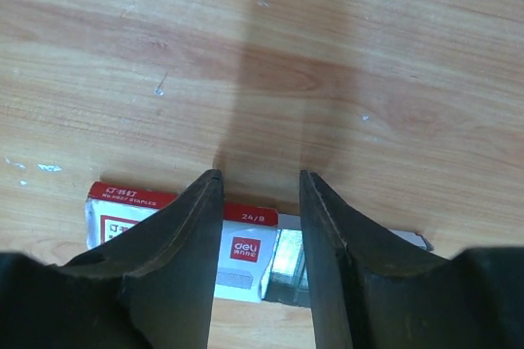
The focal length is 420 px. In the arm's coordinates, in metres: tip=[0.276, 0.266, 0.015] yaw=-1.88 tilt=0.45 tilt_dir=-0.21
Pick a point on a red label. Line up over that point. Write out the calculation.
Red label: at (243, 246)
Spot straight below the gripper: (248, 178)
Offset right in the picture ≈ -0.001 m
Offset up in the picture ≈ -0.021 m
Picture right, in the arm's axes = (cos(yaw), sin(yaw)) = (cos(-1.88), sin(-1.88)) = (-0.304, -0.953)
Picture up, in the arm's axes = (-sin(yaw), cos(yaw)) = (0.953, -0.304)
Move = offset right * picture right + offset up * picture up = -0.001 * (-0.304, -0.953) + (-0.021) * (0.953, -0.304) = (-0.020, 0.007) m
Goal = tip + move = (0.276, 0.266) + (-0.020, 0.007) = (0.256, 0.273) m
Distance to move = sqrt((-0.020)^2 + 0.007^2) = 0.021 m
Lined up before moving (within 0.02 m)? 0.021 >= 0.02, so no
